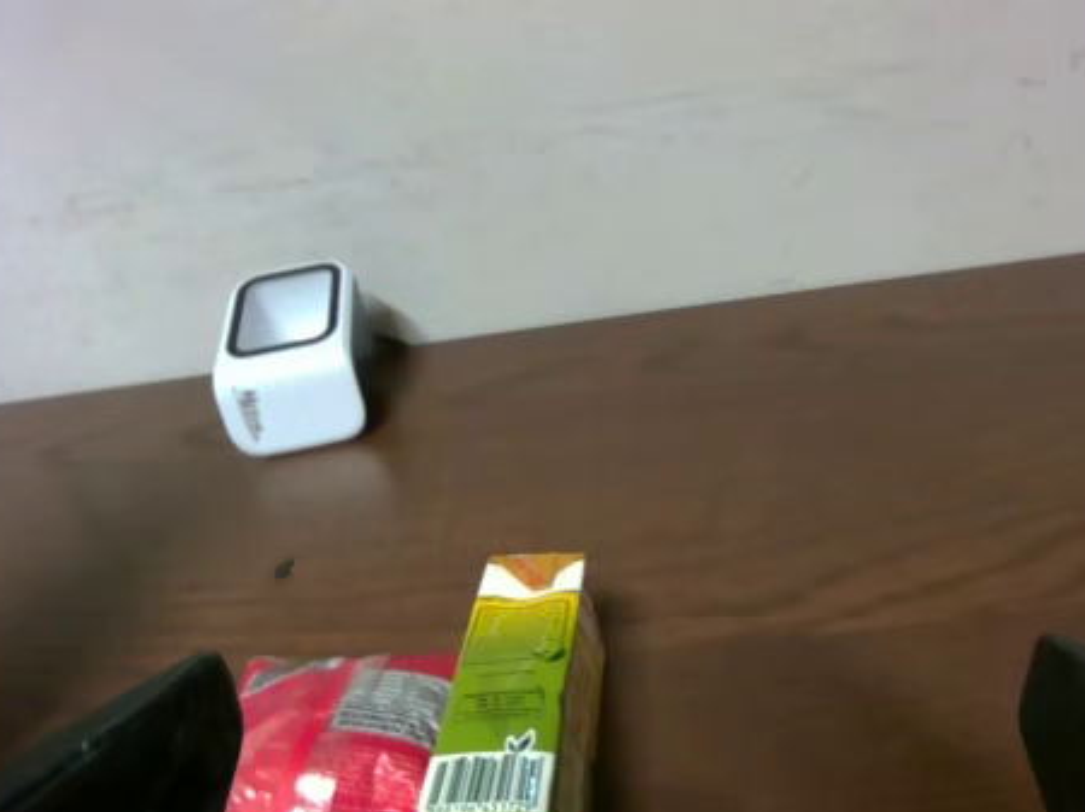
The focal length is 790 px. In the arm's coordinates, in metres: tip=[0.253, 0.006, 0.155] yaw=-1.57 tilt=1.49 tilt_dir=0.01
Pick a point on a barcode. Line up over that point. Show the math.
Barcode: at (485, 784)
Going straight down, the gripper lands: below the picture
Offset right in the picture ~ -0.054 m
Offset up in the picture ~ 0.074 m
Picture right, in the arm's axes = (cos(yaw), sin(yaw)) = (cos(-1.57), sin(-1.57)) = (0.001, -1.000)
Picture up, in the arm's axes = (-sin(yaw), cos(yaw)) = (1.000, 0.001)
Move = offset right * picture right + offset up * picture up = -0.054 * (0.001, -1.000) + 0.074 * (1.000, 0.001) = (0.074, 0.054) m
Target = tip + move = (0.253, 0.006) + (0.074, 0.054) = (0.327, 0.060) m
Length of the move = sqrt(0.074**2 + 0.054**2) = 0.092 m
Lined up to begin with (within 0.02 m)? 0.092 >= 0.02, so no
